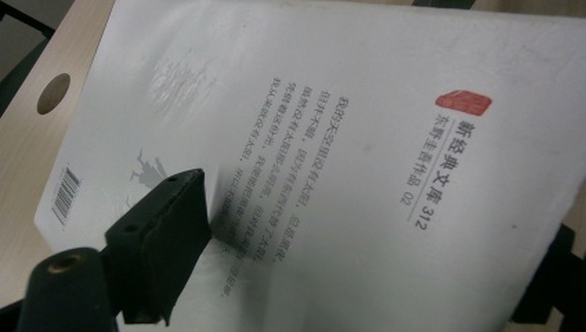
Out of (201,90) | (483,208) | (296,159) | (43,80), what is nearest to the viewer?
(483,208)

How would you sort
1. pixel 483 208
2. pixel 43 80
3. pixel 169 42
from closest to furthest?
pixel 483 208 < pixel 169 42 < pixel 43 80

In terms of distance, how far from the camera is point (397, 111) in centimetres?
7.4

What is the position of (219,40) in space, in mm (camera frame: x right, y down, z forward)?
(-27, -46, 111)

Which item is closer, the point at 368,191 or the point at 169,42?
the point at 368,191

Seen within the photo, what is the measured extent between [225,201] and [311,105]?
0.039 m

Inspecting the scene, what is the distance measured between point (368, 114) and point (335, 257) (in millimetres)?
38

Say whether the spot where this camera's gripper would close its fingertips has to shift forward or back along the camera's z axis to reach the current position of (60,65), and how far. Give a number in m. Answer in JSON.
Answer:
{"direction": "forward", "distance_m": 0.219}

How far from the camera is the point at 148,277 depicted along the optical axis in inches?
2.38

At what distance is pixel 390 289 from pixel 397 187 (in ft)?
0.077

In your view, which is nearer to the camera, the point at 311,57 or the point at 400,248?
the point at 400,248

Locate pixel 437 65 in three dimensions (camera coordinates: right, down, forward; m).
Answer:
(0.036, -0.025, 0.075)

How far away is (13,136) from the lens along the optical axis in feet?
1.031

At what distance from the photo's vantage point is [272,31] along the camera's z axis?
0.324 ft

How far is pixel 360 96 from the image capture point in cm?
8.0

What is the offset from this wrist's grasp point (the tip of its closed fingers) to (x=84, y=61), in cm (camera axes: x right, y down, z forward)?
(-22.8, -11.7, 19.8)

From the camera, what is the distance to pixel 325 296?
0.076 metres

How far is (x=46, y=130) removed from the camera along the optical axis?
0.291m

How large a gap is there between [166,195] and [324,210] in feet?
0.129

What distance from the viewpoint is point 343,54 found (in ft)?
0.277

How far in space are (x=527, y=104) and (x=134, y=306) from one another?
0.094 metres

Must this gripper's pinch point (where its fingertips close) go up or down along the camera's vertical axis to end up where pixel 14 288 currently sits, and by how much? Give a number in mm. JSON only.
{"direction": "down", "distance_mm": 83}

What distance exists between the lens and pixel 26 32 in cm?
100.4

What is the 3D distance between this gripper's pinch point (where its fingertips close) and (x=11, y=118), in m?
0.394

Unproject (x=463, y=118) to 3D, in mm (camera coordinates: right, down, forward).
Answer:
(38, -11, 67)

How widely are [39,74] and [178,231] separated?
0.404 metres
